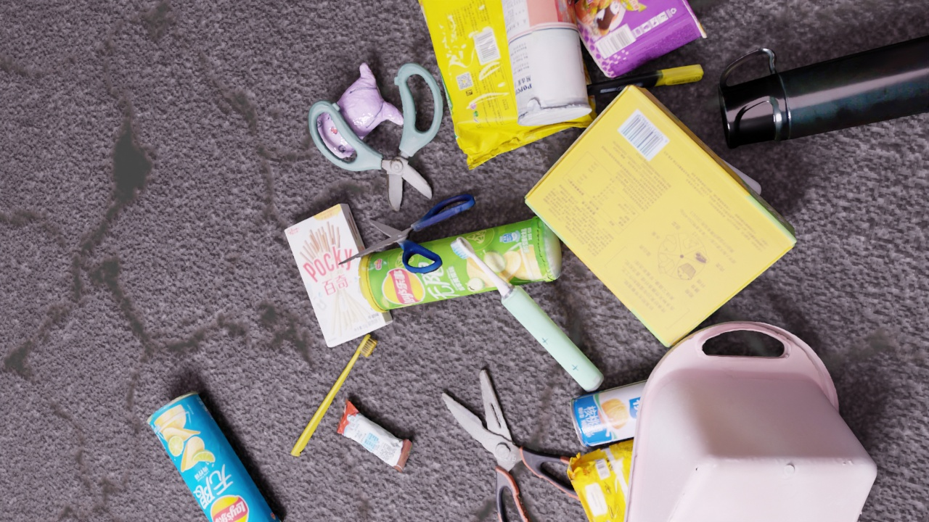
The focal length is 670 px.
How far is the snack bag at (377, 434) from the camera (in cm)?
80.5
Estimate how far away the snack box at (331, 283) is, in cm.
80.9
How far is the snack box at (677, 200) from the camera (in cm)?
65.5
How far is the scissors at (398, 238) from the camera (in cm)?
74.1
